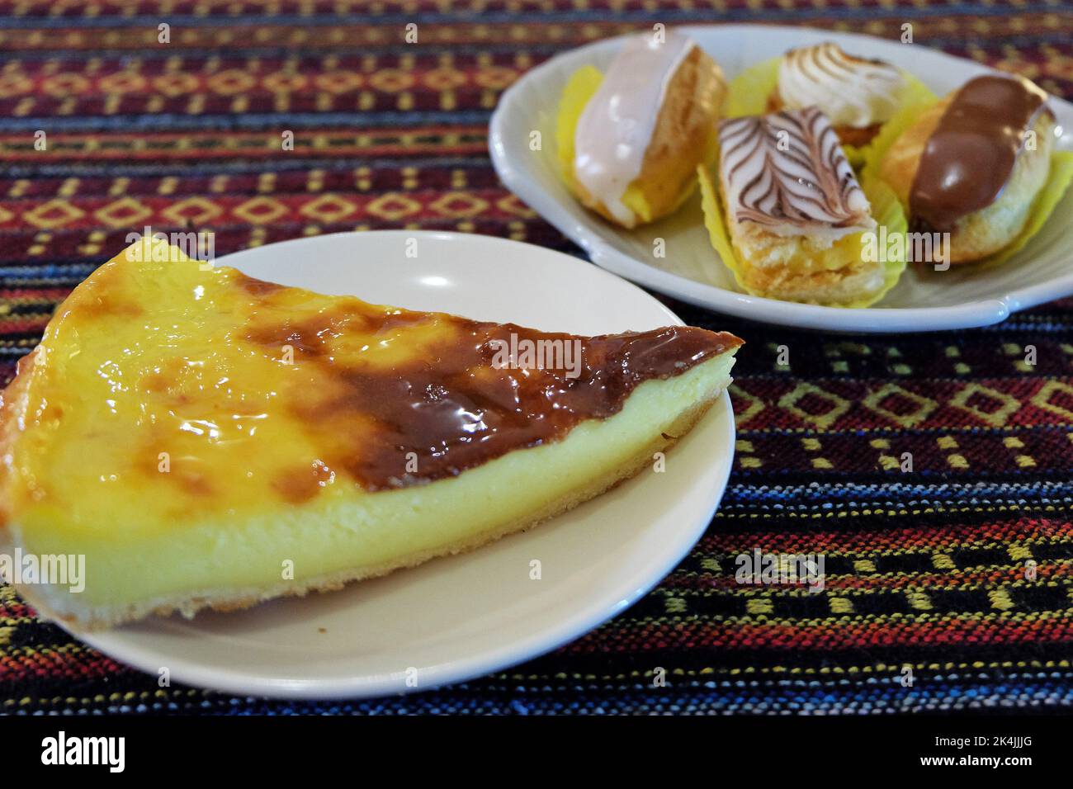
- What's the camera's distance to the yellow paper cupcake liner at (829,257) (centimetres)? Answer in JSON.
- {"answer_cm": 38.7}
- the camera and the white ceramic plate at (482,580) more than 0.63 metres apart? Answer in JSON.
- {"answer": false}
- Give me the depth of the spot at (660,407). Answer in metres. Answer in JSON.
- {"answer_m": 0.327}
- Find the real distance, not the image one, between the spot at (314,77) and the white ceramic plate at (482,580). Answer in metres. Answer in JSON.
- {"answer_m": 0.297}
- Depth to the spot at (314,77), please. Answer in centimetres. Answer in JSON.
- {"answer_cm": 54.1}
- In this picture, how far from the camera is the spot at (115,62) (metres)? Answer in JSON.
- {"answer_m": 0.545}
